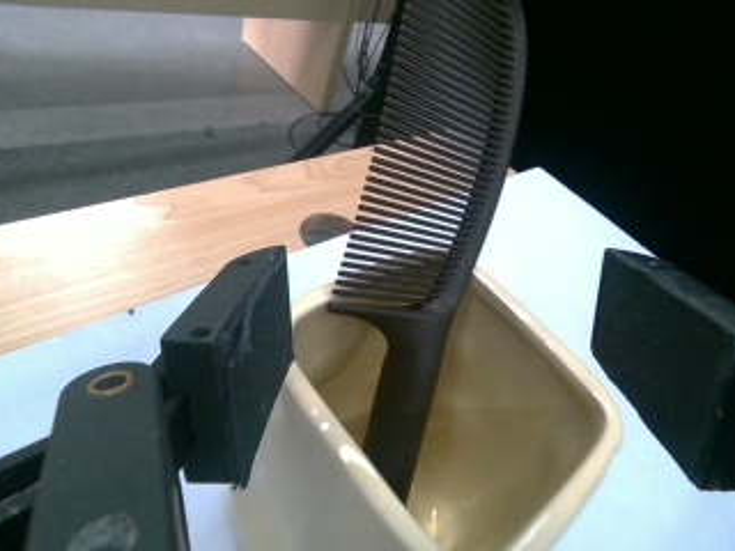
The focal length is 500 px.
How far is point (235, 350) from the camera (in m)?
0.07
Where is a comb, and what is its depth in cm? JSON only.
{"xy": [451, 104], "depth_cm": 13.1}
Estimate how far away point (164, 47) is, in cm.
191.6
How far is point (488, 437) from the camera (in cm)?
18.3
